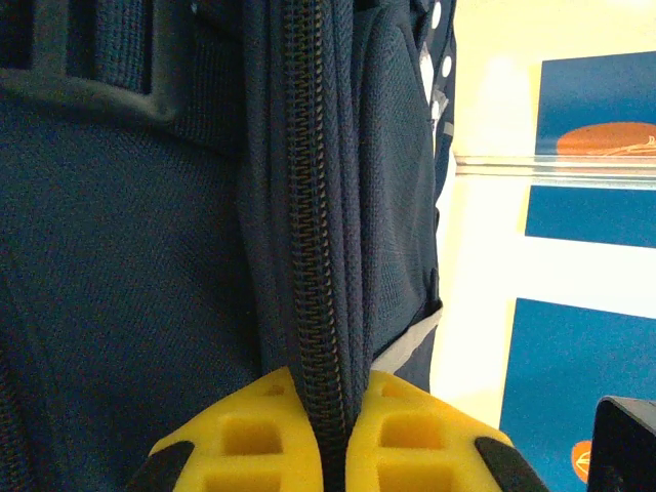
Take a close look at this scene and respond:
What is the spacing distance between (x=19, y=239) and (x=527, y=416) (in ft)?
2.412

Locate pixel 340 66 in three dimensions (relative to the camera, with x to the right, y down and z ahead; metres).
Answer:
(0.002, -0.031, 0.069)

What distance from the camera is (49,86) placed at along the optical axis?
0.220ft

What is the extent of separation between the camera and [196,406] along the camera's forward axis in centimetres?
10.1

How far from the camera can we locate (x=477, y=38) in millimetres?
478

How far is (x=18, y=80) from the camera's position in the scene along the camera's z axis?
66mm

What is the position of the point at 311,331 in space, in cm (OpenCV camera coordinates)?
(-0.3, 1.5, 6.9)

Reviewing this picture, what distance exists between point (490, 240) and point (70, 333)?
0.735 meters

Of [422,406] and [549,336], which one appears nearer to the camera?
[422,406]

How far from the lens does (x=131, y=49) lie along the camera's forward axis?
0.071 metres

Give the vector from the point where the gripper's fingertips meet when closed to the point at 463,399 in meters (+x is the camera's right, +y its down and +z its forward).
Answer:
(0.229, 0.227, 0.590)

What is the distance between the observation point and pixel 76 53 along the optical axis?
6.6cm

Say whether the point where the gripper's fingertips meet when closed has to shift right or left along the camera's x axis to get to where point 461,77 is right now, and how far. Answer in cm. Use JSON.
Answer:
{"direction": "right", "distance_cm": 18.1}

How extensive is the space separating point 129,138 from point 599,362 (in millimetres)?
743

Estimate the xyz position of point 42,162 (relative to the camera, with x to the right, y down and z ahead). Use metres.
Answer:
(-0.054, -0.016, 0.075)

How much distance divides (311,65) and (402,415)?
0.203 ft

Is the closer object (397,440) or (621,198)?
(397,440)

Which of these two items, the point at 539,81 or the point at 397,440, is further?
the point at 539,81

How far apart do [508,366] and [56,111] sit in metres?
0.730

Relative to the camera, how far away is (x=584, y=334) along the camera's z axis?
0.640 m

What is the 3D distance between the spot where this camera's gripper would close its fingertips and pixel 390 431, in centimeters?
2.4

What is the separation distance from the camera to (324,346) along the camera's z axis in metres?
0.069

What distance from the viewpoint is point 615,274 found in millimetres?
644

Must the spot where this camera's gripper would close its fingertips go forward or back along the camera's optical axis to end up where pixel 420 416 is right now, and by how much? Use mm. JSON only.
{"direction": "back", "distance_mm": 23}

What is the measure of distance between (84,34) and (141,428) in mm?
85
